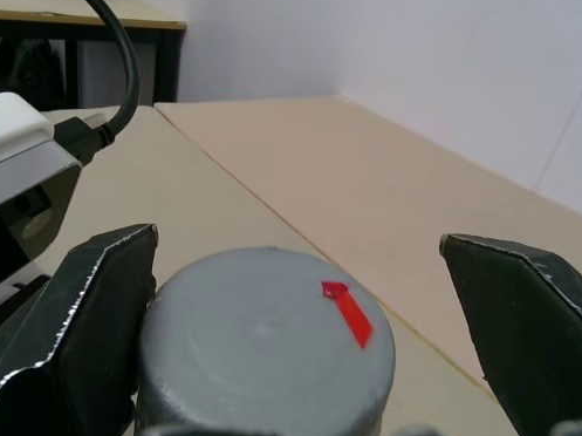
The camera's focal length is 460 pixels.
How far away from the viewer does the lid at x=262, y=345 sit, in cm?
7.5 cm.
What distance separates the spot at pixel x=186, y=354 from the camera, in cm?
7.3 cm.
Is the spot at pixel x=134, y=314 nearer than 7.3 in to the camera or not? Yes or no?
Yes.
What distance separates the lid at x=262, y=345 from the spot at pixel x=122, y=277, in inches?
1.0 in.
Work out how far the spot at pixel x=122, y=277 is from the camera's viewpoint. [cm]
7.8 cm.
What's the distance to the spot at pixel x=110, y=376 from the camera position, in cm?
7.1 cm.
